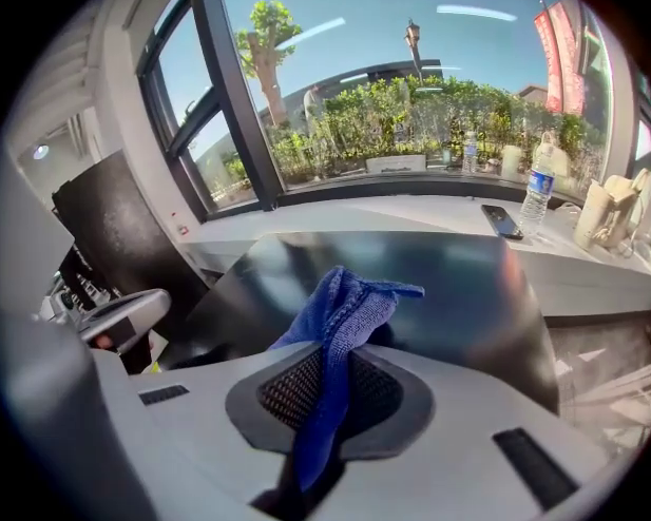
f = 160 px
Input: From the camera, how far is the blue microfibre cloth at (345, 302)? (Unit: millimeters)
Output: About 106mm
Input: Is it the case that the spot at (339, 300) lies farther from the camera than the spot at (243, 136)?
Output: No
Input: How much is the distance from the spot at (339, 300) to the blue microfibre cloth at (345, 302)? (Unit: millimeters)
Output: About 8mm
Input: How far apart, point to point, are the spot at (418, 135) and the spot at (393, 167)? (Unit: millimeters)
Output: About 157mm
